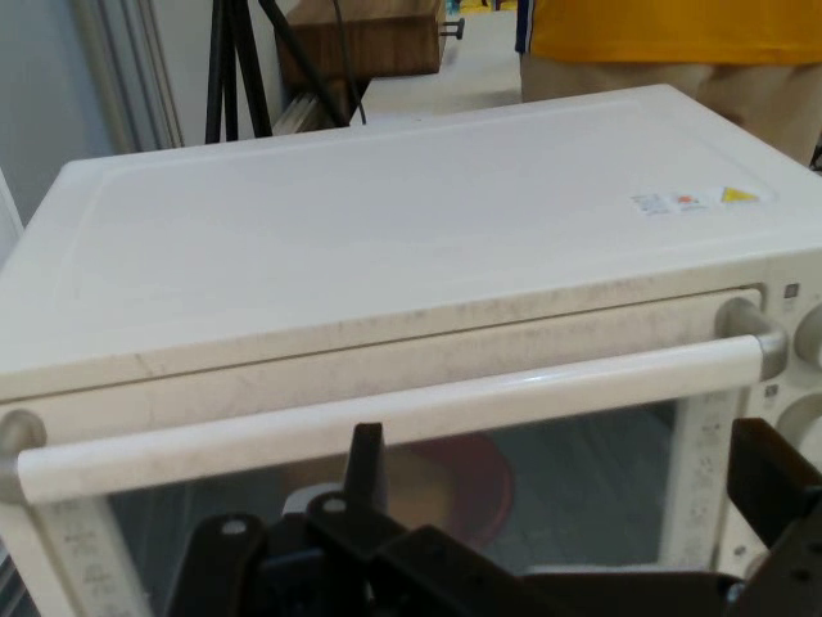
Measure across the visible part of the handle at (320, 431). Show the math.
Real span ≈ 35.3 cm
Opposite edges: (23, 495), (784, 333)
Span in pixels = √((784 − 23)² + (495 − 333)²) = 778 px
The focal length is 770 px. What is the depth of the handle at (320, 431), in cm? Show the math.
Depth = focal length × real span / span in pixels = 770 × 35.3 / 778 = 34.9 cm
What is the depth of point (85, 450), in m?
0.341
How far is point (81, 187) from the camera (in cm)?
59.1
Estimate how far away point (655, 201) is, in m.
0.466
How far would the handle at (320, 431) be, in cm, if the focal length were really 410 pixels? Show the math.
Depth = focal length × real span / span in pixels = 410 × 35.3 / 778 = 18.6 cm
